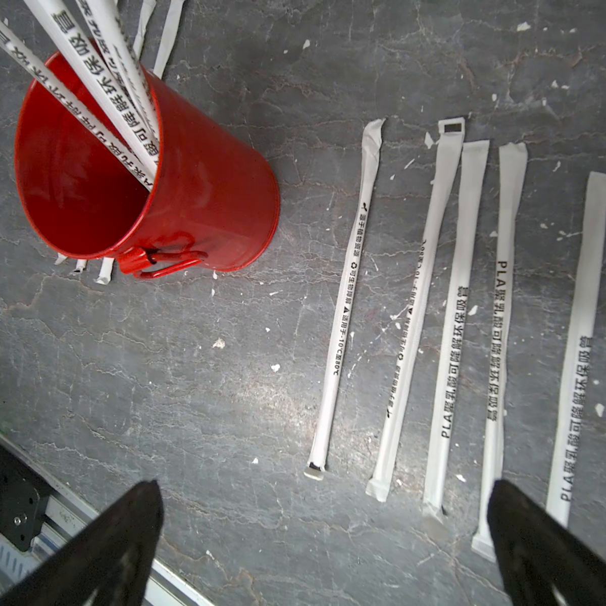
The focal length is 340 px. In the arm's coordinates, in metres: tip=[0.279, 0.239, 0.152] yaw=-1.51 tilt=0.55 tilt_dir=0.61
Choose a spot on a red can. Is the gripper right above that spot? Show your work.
Red can: at (207, 217)
Going straight down, the gripper lands at: (393, 386)
Error right in the picture ≈ -0.090 m
Error up in the picture ≈ 0.092 m
Picture right, in the arm's axes = (cos(yaw), sin(yaw)) = (cos(-1.51), sin(-1.51)) = (0.061, -0.998)
Picture up, in the arm's axes = (-sin(yaw), cos(yaw)) = (0.998, 0.061)
Move = error right × picture right + error up × picture up = -0.090 × (0.061, -0.998) + 0.092 × (0.998, 0.061) = (0.086, 0.095) m
New position = tip + move = (0.279, 0.239) + (0.086, 0.095) = (0.365, 0.334) m
Distance to move = √(0.086² + 0.095²) = 0.128 m
Lined up (within 0.02 m)? 0.128 ≥ 0.02, so no
